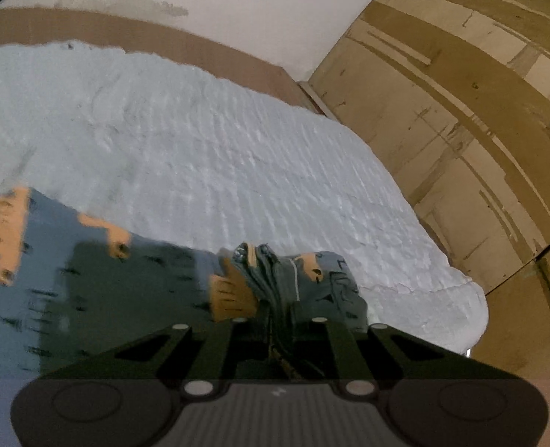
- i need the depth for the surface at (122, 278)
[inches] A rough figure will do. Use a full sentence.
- The distance from the camera to the surface at (122, 278) is 6 inches.
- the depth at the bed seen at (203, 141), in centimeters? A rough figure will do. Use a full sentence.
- The distance from the camera to the bed seen at (203, 141) is 34 centimeters.
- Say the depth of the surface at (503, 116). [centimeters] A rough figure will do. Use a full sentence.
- The estimated depth of the surface at (503, 116) from the camera is 54 centimeters.
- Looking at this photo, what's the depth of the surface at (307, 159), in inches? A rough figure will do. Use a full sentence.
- The z-distance from the camera to the surface at (307, 159) is 18 inches.
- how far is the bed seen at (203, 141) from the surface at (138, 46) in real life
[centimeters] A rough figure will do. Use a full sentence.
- Measured in 3D, the distance from the surface at (138, 46) to the bed seen at (203, 141) is 61 centimeters.
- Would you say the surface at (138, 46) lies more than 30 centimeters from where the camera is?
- yes
